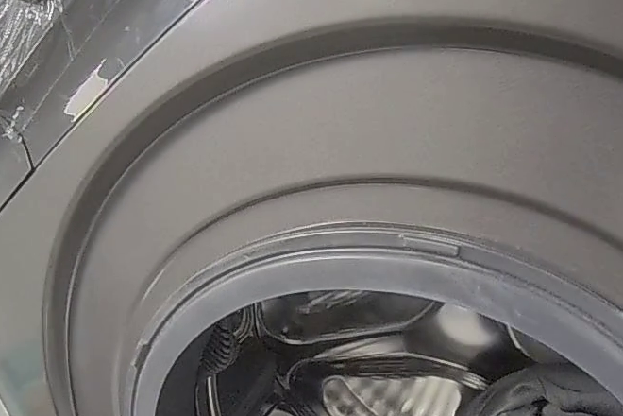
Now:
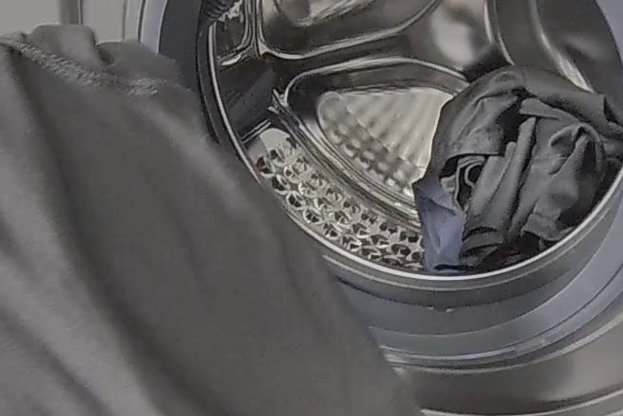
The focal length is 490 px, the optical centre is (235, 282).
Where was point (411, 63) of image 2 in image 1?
[419, 358]
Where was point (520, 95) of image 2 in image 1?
[540, 405]
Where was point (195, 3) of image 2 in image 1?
[192, 365]
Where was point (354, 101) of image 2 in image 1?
[359, 384]
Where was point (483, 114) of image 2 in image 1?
out of view
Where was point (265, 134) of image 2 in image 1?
out of view
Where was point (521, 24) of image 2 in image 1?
hidden
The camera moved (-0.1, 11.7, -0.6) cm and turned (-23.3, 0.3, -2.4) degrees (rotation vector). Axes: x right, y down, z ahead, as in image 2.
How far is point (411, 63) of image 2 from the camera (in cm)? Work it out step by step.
Match in image 1: (419, 358)
Lens distortion: too large to triangulate
Depth ≈ 47.5 cm
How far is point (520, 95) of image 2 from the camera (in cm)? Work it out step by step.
Match in image 1: (540, 405)
Lens distortion: too large to triangulate
Depth ≈ 35.4 cm
